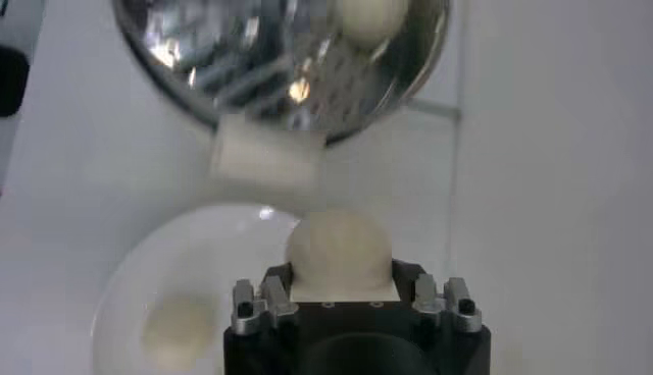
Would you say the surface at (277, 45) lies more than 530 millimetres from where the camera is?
no

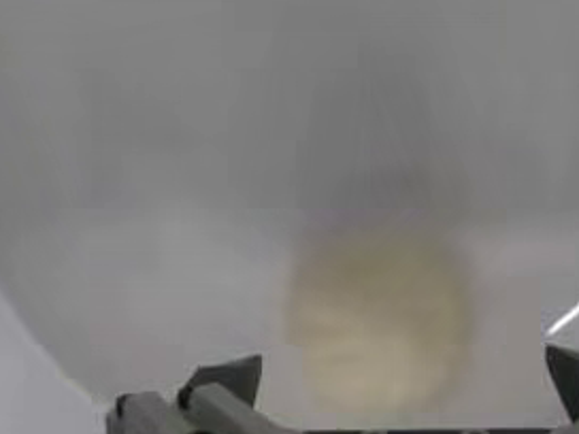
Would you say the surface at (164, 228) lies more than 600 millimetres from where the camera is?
no

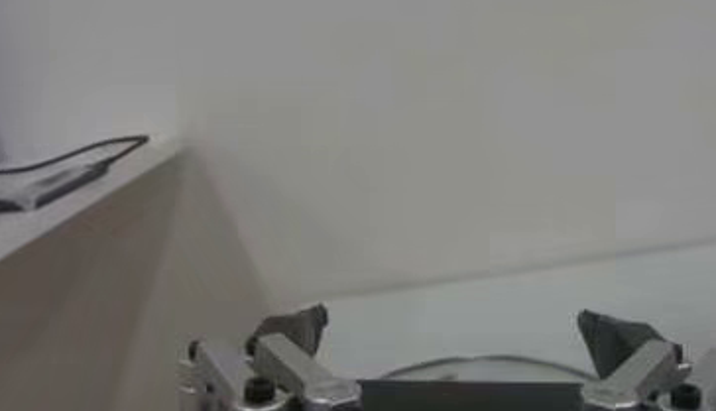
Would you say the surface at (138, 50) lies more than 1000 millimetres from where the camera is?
no

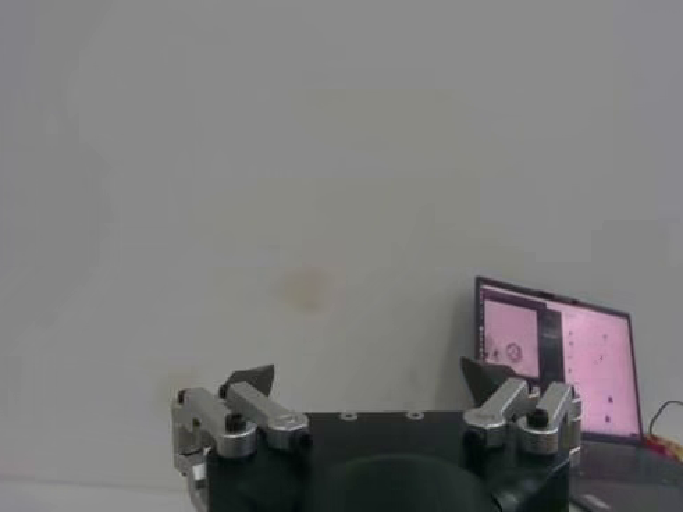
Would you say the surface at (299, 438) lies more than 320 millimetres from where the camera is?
no

